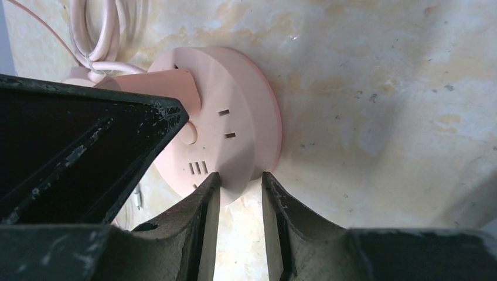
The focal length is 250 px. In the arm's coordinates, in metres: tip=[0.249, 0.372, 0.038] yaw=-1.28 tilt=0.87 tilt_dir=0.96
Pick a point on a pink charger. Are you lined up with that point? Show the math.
Pink charger: at (227, 143)
Going straight down, the gripper lands at: (241, 177)
Error right in the image ≈ -0.004 m
Error up in the image ≈ 0.022 m
Image right, in the arm's axes = (cos(yaw), sin(yaw)) = (cos(-1.28), sin(-1.28)) = (0.287, -0.958)
Image up, in the arm's axes = (-sin(yaw), cos(yaw)) = (0.958, 0.287)
Move = error right × image right + error up × image up = -0.004 × (0.287, -0.958) + 0.022 × (0.958, 0.287) = (0.020, 0.010) m
Goal = tip + move = (0.249, 0.372) + (0.020, 0.010) = (0.269, 0.382) m
Length of the move = √(0.020² + 0.010²) = 0.022 m
Lined up (within 0.02 m)? 0.022 ≥ 0.02, so no
